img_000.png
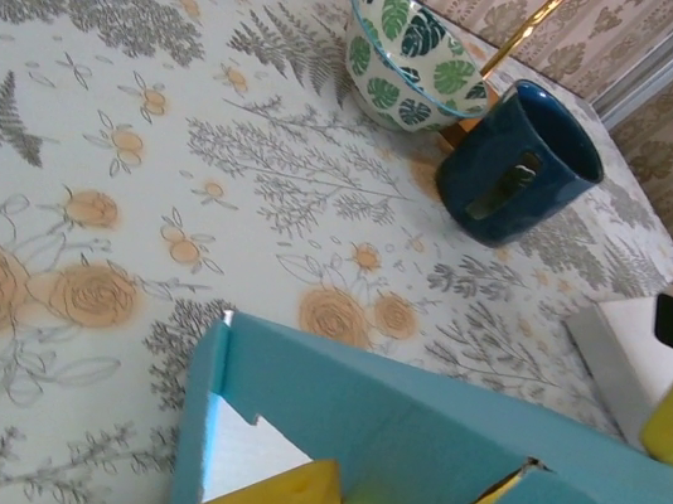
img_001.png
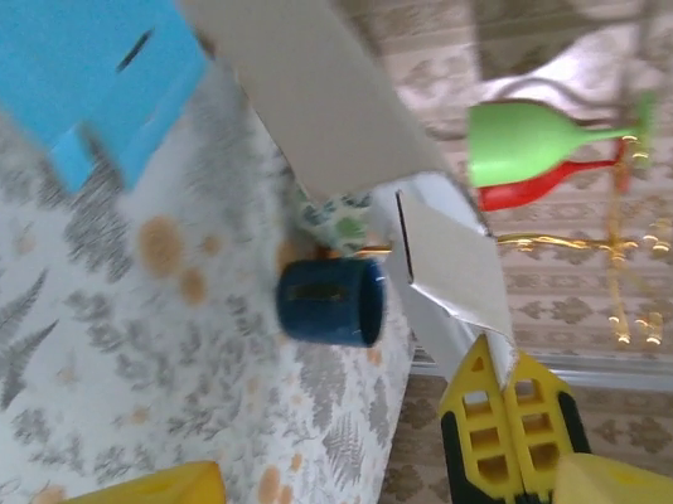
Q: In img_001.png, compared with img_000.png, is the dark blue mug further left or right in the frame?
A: left
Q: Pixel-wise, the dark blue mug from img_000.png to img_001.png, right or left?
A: left
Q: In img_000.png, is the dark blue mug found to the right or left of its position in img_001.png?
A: right
